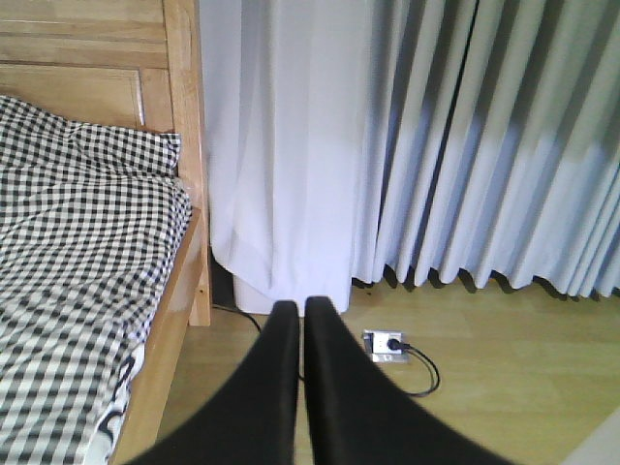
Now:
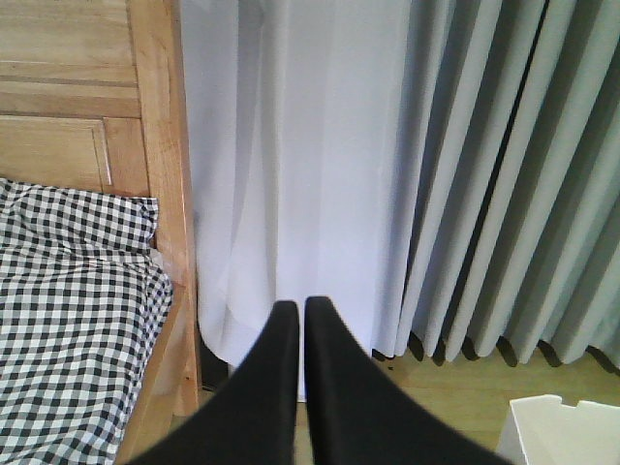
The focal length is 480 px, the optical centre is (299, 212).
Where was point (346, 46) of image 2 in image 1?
[326, 14]
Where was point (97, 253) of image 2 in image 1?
[135, 174]
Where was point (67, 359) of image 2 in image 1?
[124, 234]
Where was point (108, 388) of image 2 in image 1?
[154, 252]
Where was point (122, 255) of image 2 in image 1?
[154, 176]
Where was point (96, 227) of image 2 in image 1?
[133, 154]
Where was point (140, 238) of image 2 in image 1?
[167, 165]
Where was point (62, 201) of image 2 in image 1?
[107, 134]
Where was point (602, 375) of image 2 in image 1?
[547, 299]
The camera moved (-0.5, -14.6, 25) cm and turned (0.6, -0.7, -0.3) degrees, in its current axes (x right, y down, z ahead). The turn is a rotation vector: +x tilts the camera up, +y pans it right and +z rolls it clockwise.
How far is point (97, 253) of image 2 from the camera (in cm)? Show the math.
In image 1: (135, 174)
Lens distortion: small
Without the rotation = (135, 174) rotated by (-0.6, 0.7, 0.3) degrees = (142, 178)
Disparity in y = 178 - 253 = -75 px
Pixels from centre = 178 - 212 = -34 px
Depth = (focal length * move down - pixels from centre * move ahead) / disparity = (480 * (-14.6) - (-34) * 25) / (-75) = (-7008 - (-850)) / (-75) = -6158 / (-75) = 82.1 cm
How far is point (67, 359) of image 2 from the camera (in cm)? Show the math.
In image 1: (124, 234)
Lens distortion: small
Without the rotation = (124, 234) rotated by (-0.6, 0.7, 0.3) degrees = (130, 238)
Disparity in y = 238 - 359 = -121 px
Pixels from centre = 238 - 212 = 26 px
Depth = (focal length * move down - pixels from centre * move ahead) / disparity = (480 * (-14.6) - 26 * 25) / (-121) = (-7008 - 650) / (-121) = -7658 / (-121) = 63.3 cm
